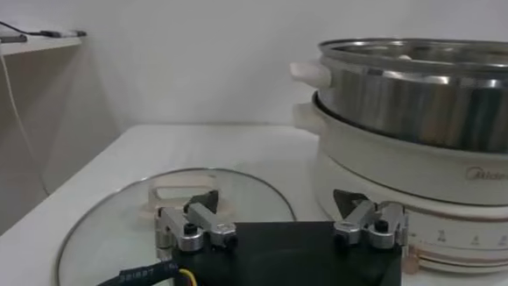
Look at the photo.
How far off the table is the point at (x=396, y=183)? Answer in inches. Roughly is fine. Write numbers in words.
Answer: four inches
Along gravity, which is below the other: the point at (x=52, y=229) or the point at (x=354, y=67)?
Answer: the point at (x=52, y=229)
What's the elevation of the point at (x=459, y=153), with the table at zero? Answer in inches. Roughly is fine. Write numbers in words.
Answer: six inches
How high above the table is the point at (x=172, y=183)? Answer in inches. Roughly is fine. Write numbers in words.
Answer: three inches
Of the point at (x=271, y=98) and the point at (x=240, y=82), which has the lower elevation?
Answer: the point at (x=271, y=98)
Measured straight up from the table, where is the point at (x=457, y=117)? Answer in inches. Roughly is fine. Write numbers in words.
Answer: seven inches
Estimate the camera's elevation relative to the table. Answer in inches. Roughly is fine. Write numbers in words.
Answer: ten inches
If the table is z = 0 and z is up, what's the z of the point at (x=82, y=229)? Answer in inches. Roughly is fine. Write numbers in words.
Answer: zero inches
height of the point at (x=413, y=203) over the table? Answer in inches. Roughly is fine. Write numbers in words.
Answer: three inches
